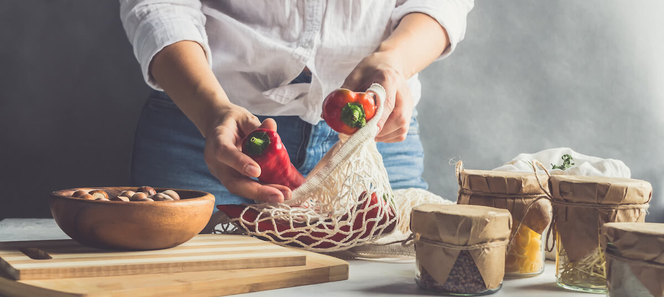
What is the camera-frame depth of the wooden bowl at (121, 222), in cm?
67.3
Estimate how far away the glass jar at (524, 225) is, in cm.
71.8
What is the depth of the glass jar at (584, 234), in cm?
63.6
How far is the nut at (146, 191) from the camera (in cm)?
77.5
